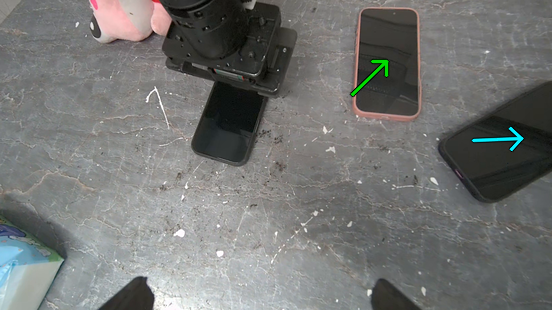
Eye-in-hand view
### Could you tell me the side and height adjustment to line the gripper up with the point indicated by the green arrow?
0.150 m to the right; 0.064 m up

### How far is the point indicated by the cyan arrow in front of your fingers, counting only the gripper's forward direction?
0.165 m

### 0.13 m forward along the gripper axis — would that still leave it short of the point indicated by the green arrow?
yes

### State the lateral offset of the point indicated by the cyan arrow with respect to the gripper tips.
0.274 m to the right

